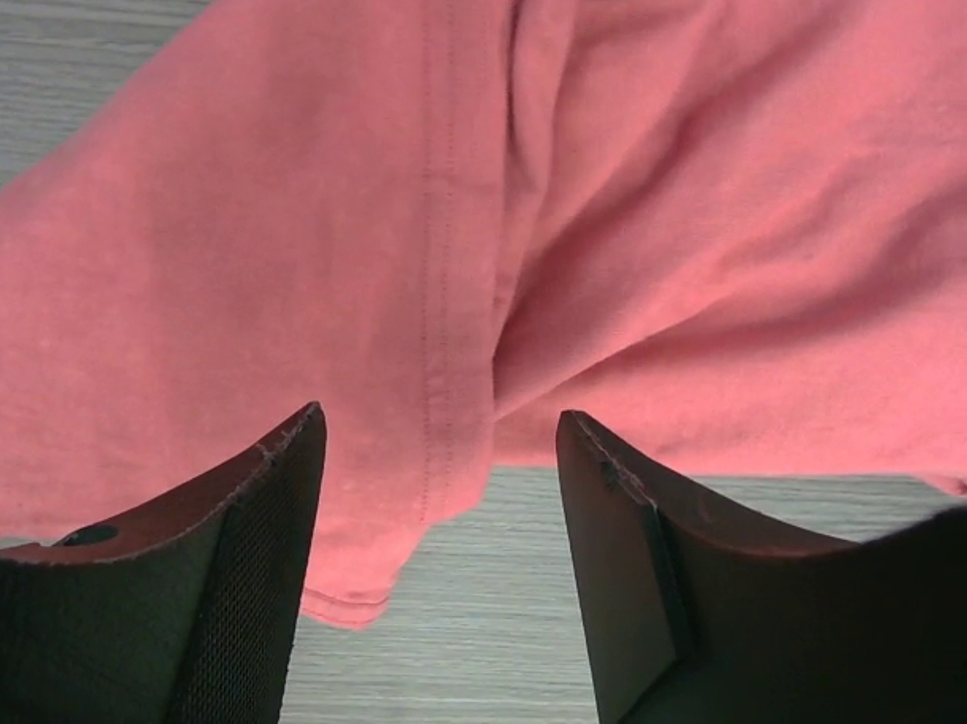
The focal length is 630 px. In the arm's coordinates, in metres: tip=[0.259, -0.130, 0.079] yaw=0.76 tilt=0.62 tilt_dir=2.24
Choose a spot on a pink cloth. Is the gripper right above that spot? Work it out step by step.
Pink cloth: pixel (456, 204)
Going straight down, the gripper lands at: (440, 381)
Gap right in the image ~ 0.005 m
Gap up in the image ~ 0.049 m
Image right, in the arm's axes = (cos(yaw), sin(yaw)) = (cos(0.76), sin(0.76)) = (0.725, 0.689)
Image up, in the arm's axes = (-sin(yaw), cos(yaw)) = (-0.689, 0.725)
Move = gap right * image right + gap up * image up = 0.005 * (0.725, 0.689) + 0.049 * (-0.689, 0.725) = (-0.030, 0.039) m
Goal = tip + move = (0.259, -0.130) + (-0.030, 0.039) = (0.229, -0.091) m
Distance to move = sqrt((-0.030)**2 + 0.039**2) = 0.049 m
Lined up (within 0.02 m)? 0.049 >= 0.02, so no
